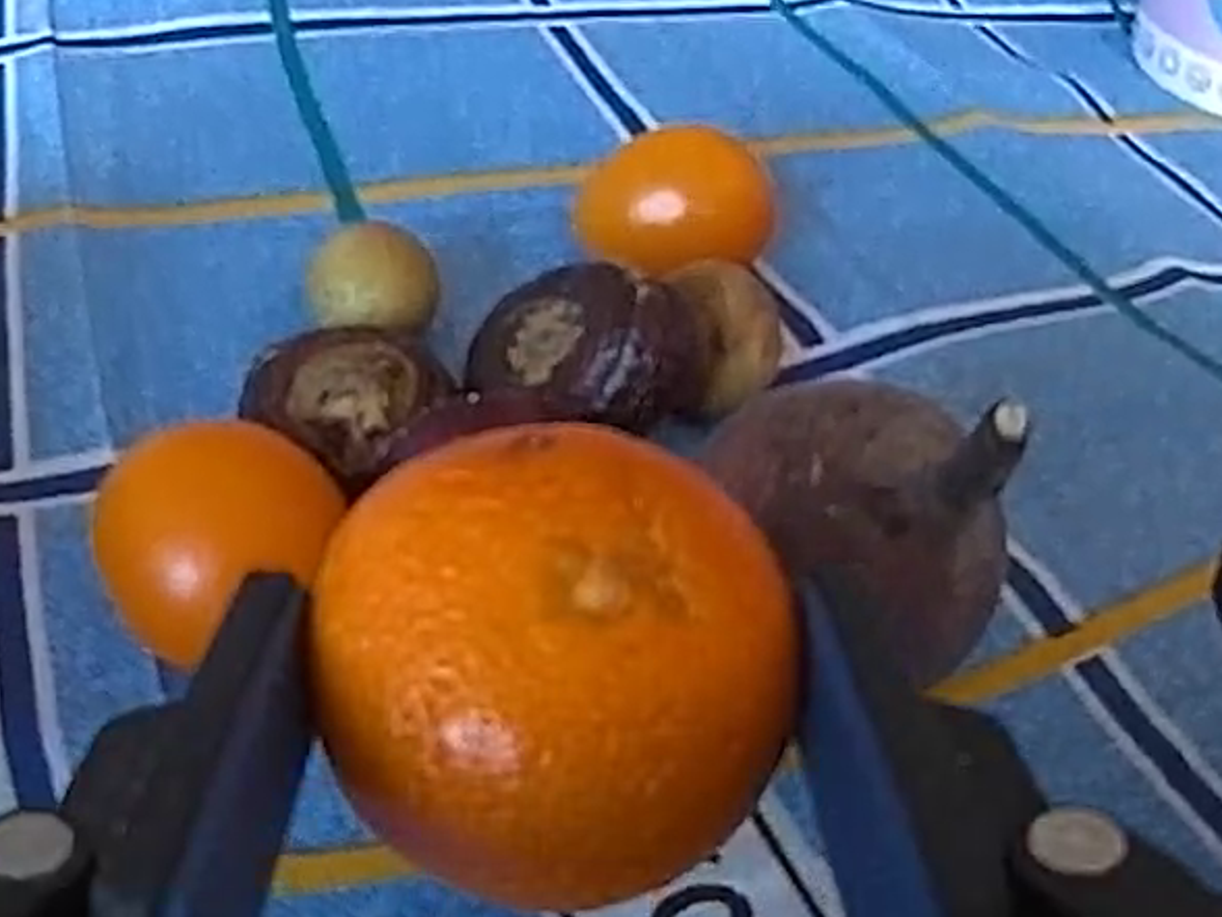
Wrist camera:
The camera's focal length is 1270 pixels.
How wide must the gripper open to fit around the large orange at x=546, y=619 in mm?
42 mm
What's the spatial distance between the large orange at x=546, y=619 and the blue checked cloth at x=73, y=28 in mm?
269 mm
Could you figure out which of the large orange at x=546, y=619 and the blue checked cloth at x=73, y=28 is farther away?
the blue checked cloth
